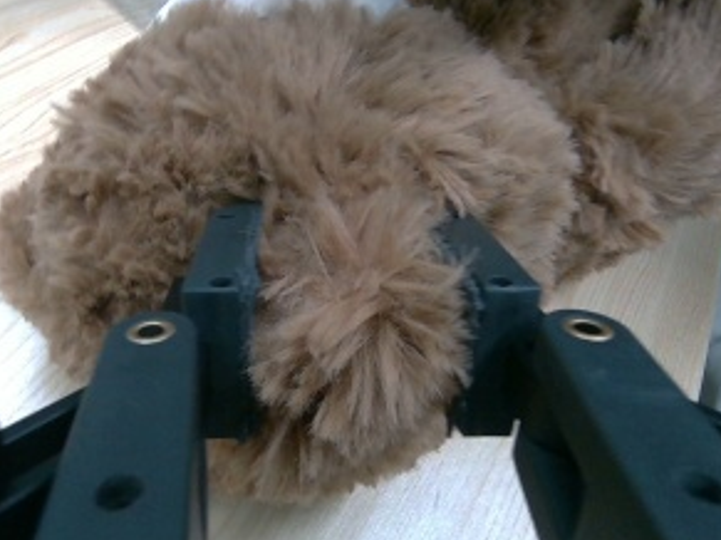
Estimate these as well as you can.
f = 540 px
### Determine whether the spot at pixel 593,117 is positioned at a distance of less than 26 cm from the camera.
Yes

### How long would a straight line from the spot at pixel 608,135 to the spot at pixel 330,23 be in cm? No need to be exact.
8 cm

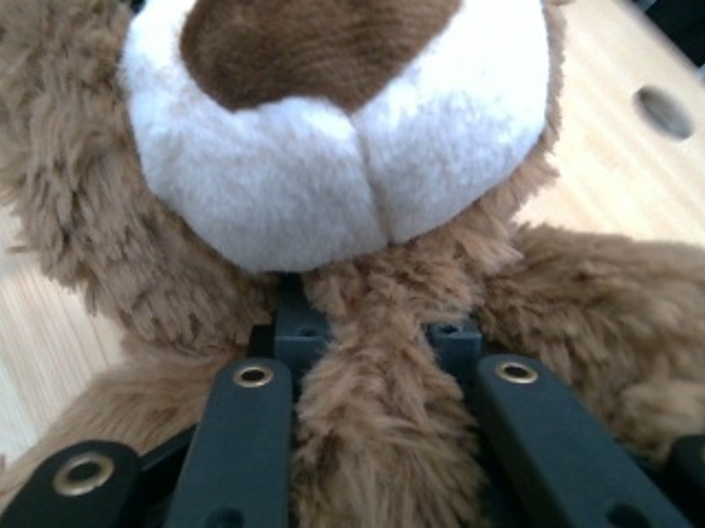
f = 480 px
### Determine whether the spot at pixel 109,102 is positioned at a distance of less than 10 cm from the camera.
Yes

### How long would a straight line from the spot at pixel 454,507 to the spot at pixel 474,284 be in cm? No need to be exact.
4 cm

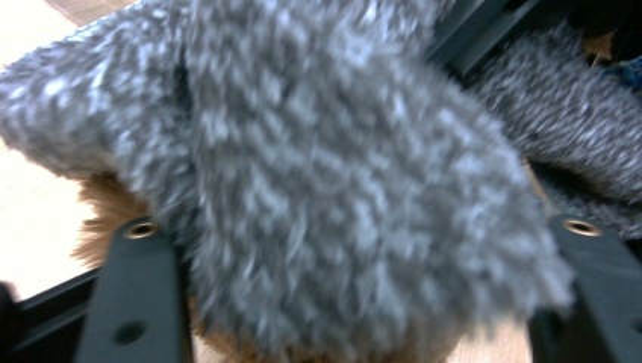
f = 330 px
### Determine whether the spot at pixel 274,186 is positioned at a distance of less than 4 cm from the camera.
No

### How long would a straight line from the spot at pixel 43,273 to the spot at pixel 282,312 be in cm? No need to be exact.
16 cm

